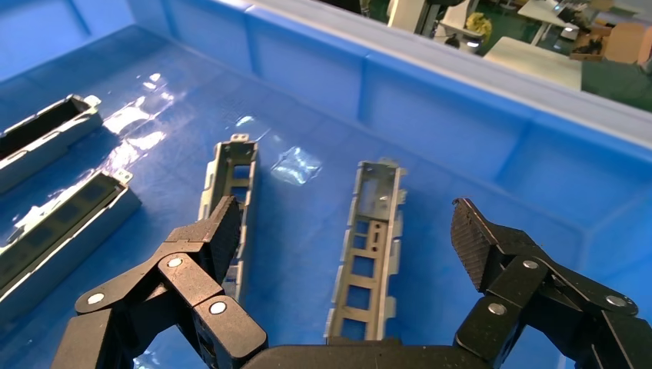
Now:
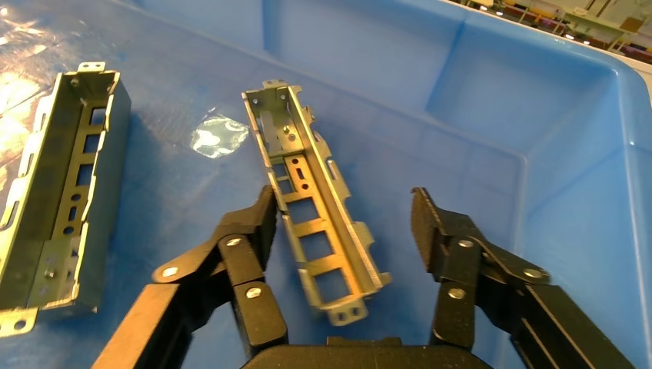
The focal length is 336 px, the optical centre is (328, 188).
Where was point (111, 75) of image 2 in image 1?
[252, 145]
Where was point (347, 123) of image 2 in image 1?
[428, 187]
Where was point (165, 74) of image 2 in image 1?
[281, 138]
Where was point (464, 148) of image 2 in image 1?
[536, 216]
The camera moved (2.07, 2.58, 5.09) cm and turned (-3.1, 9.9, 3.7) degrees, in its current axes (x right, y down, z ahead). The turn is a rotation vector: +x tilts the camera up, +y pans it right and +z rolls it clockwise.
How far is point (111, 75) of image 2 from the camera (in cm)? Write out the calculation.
Same point in image 1: (252, 145)
Lens distortion: small
With the camera's turn undone = (252, 145) rotated by (3.1, -9.9, -3.7) degrees = (183, 131)
Parallax in x = 183 - 111 = 72 px
Pixels from centre = 183 - 328 = -145 px
Depth = (focal length * move right - pixels from centre * move ahead) / parallax = (336 * 2.07 - (-145) * 5.09) / 72 = (695.52 - (-738.05)) / 72 = 1433.57 / 72 = 19.9 cm
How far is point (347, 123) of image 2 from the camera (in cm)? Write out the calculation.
Same point in image 1: (428, 187)
Lens distortion: small
With the camera's turn undone = (428, 187) rotated by (3.1, -9.9, -3.7) degrees = (367, 165)
Parallax in y = 165 - 123 = 42 px
Pixels from centre = 165 - 188 = -23 px
Depth = (focal length * move down - pixels from centre * move ahead) / parallax = (336 * 2.58 - (-23) * 5.09) / 42 = (866.88 - (-117.07)) / 42 = 983.95 / 42 = 23.4 cm
